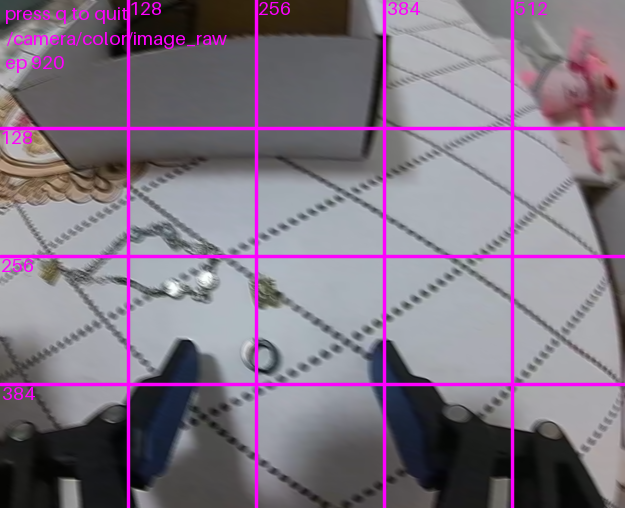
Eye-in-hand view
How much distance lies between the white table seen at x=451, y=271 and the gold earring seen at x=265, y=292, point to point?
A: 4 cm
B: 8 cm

B

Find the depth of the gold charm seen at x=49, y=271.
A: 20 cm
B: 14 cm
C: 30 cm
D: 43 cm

B

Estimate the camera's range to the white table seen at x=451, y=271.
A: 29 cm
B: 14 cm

B

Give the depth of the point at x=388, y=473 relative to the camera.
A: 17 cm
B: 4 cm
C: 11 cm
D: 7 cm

C

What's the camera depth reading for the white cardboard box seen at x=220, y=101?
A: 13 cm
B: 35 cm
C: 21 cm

A

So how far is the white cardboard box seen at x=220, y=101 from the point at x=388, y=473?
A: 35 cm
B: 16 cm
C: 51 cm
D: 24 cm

B

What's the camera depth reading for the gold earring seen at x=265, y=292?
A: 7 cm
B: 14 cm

B

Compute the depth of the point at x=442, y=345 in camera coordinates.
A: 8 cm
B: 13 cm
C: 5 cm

B

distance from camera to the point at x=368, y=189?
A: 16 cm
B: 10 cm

A

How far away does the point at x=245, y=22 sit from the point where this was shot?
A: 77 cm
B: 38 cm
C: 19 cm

C

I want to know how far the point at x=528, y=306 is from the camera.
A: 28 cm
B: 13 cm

B

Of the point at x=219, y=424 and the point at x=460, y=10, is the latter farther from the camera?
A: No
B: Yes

B

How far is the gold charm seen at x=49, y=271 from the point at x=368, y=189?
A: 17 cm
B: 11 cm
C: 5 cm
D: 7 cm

A

